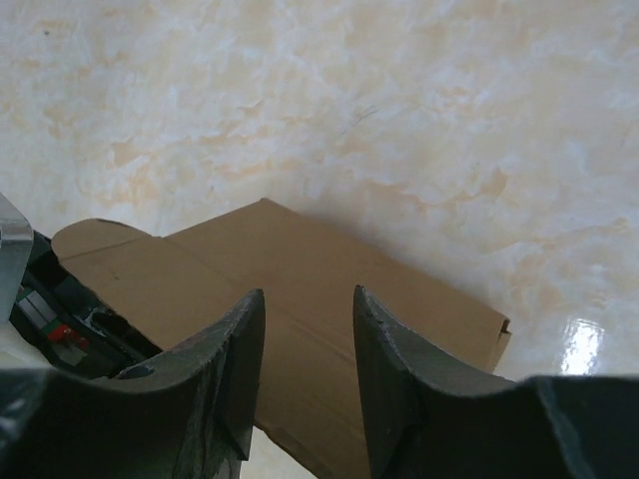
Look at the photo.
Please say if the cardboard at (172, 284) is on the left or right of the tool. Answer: left
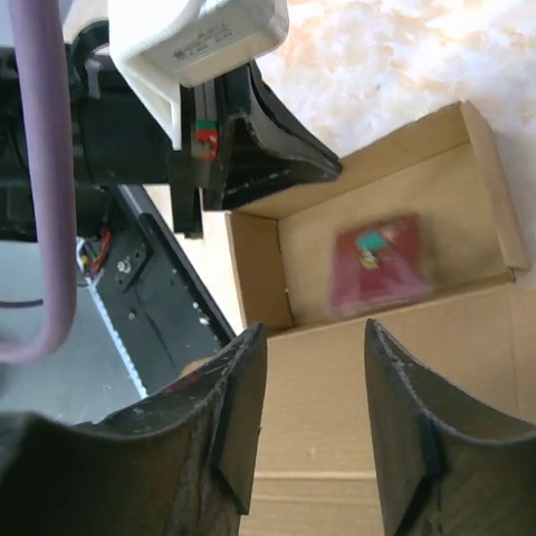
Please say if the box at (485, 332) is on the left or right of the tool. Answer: right
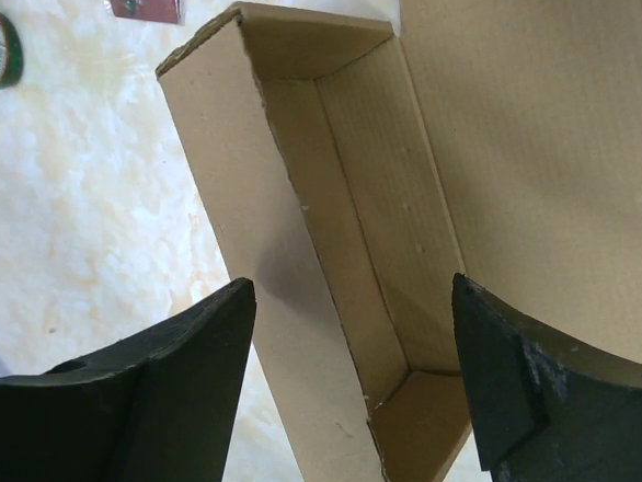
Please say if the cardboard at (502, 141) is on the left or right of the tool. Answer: right
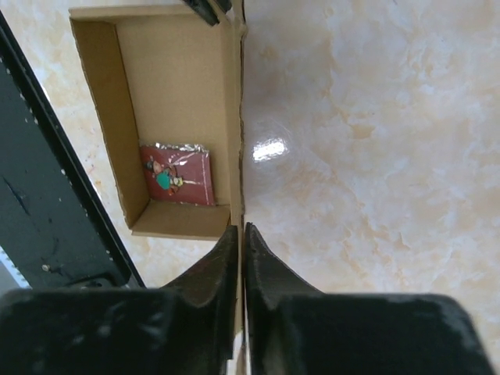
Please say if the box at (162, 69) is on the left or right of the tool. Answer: left
